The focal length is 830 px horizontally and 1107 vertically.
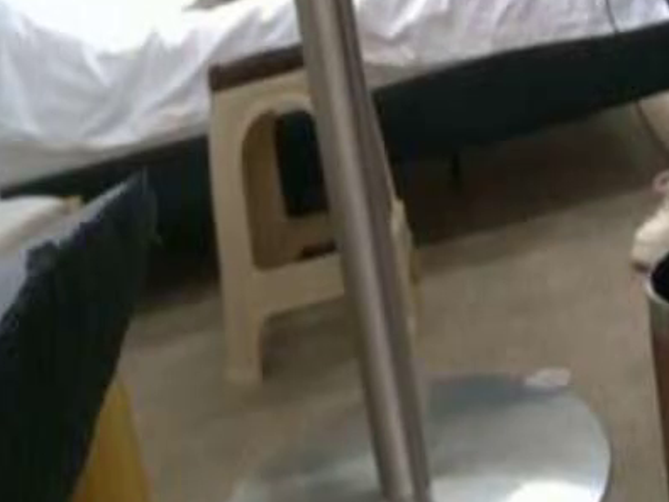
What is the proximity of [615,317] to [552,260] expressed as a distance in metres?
0.359

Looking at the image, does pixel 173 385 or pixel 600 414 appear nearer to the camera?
pixel 600 414

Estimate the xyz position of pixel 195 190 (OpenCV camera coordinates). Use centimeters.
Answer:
(-38.5, -13.1, 238.5)

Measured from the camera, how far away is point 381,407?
117.8 centimetres

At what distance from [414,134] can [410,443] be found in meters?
1.136

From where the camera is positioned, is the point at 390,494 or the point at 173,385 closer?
the point at 390,494

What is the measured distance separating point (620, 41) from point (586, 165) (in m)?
0.349

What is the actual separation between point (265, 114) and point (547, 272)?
0.671m

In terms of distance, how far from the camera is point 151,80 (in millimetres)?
2357

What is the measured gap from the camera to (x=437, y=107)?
2.212m

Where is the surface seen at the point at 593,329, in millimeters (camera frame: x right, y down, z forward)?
(469, 106, 1453)

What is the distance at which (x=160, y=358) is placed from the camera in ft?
6.529

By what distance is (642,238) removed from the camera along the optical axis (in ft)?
5.484

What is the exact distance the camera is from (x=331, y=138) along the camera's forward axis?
1.110 meters

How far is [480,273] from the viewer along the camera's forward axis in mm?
1877

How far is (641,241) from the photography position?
166.7 centimetres

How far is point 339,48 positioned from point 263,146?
817 millimetres

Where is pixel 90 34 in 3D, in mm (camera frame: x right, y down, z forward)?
(-671, -454, 2361)

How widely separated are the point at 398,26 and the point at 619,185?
671mm

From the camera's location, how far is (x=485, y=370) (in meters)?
1.439
